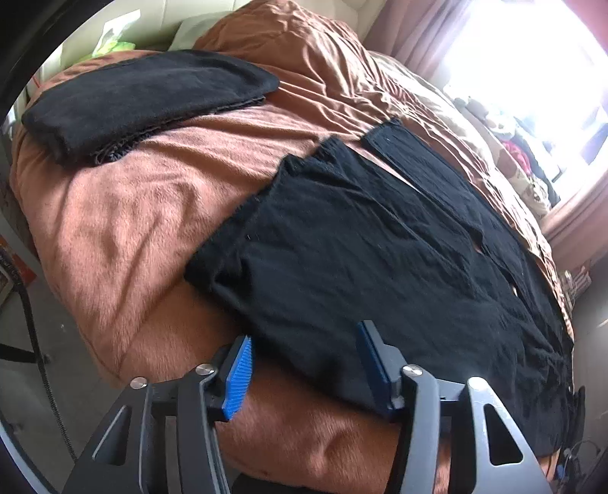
pixel of the rust-brown blanket - x=144, y=198
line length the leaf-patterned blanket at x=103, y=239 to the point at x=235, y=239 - No leaf-patterned blanket visible.
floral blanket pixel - Floral blanket not visible.
